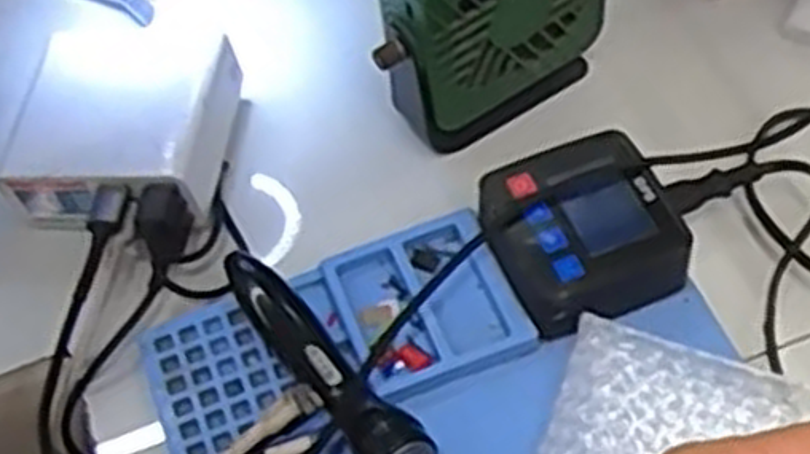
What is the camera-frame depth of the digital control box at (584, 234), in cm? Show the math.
Edge pixels: (508, 283), (681, 215)
Real size parallel to the image plane ≈ 7.6 cm
Size in the image = √((681 - 508)² + (283 - 215)²) = 186 px
Focal length ≈ 1120 px
Depth = focal length × real size / size in the image = 1120 × 7.6 / 186 = 45.8 cm
